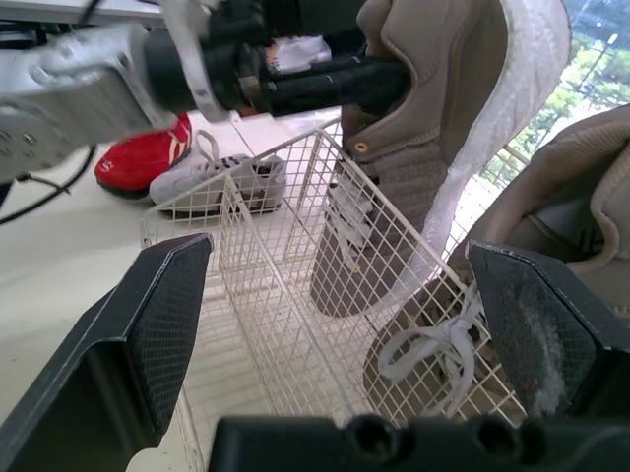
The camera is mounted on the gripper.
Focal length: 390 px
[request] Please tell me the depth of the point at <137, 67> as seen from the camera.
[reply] 0.191 metres
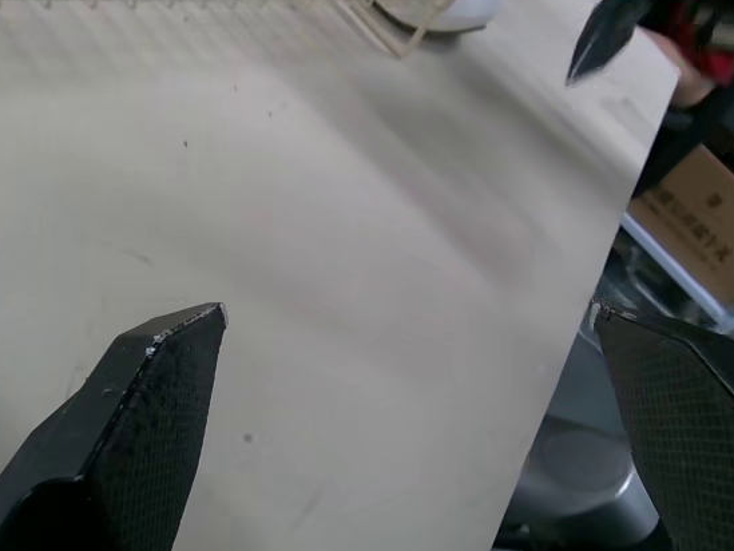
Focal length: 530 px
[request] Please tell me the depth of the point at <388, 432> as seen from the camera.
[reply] 0.155 metres
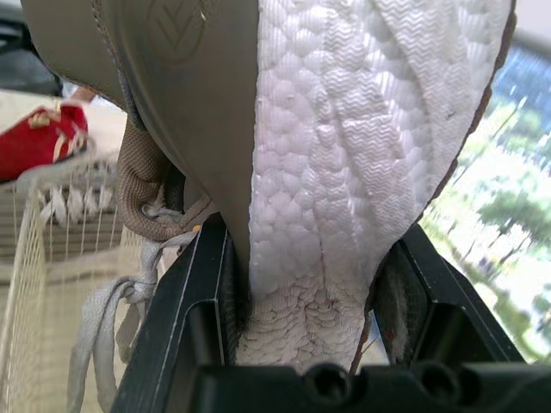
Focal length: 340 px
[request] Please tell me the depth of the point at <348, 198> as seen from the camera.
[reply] 0.060 metres
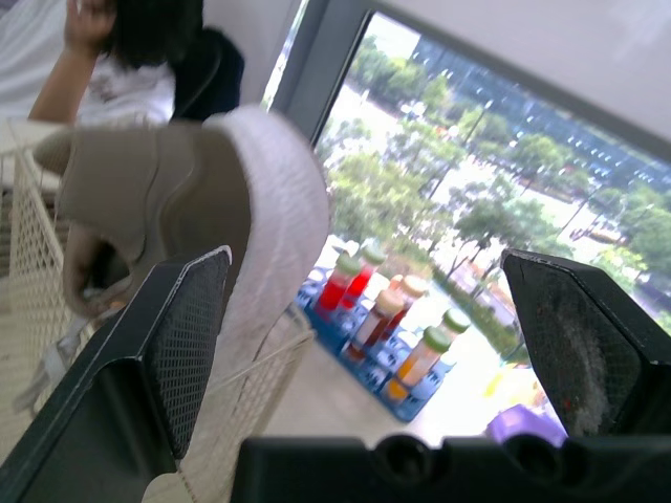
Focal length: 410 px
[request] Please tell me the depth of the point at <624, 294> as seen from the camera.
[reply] 0.072 metres
